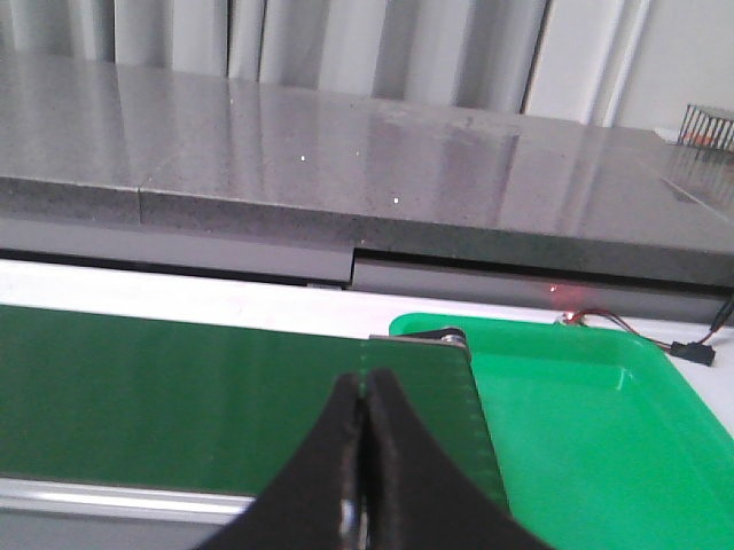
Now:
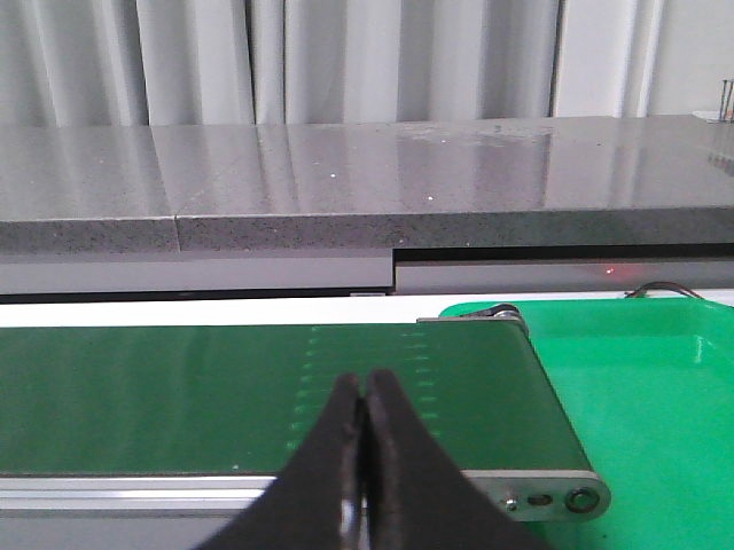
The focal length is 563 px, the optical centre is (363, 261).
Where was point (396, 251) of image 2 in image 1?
[357, 250]
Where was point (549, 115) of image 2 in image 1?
[521, 109]
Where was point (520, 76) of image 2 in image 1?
[498, 68]
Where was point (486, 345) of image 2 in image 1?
[432, 371]
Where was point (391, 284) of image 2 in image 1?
[348, 279]
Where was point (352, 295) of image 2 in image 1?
[309, 285]
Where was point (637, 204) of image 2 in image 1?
[585, 233]
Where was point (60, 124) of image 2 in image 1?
[18, 45]
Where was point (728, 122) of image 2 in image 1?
[685, 145]
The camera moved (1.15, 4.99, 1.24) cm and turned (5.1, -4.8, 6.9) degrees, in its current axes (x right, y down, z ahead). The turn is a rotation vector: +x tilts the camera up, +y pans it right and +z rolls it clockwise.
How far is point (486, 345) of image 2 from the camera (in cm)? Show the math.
In image 1: (432, 371)
Lens distortion: small
Corrected for the turn = (432, 371) rotated by (-5.1, 4.8, -6.9) degrees = (499, 414)
Shift in y = 414 - 345 = 69 px
Pixels from centre = 414 - 261 = 153 px
Depth = (focal length × move down - pixels from centre × move ahead) / shift = (563 × 4.99 - 153 × 1.24) / 69 = (2809.37 - 189.72) / 69 = 2619.65 / 69 = 38.0 cm
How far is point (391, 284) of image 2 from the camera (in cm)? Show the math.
In image 1: (348, 279)
Lens distortion: small
Corrected for the turn = (348, 279) rotated by (-5.1, 4.8, -6.9) degrees = (401, 328)
Shift in y = 328 - 284 = 44 px
Pixels from centre = 328 - 261 = 67 px
Depth = (focal length × move down - pixels from centre × move ahead) / shift = (563 × 4.99 - 67 × 1.24) / 44 = (2809.37 - 83.08) / 44 = 2726.29 / 44 = 62.0 cm
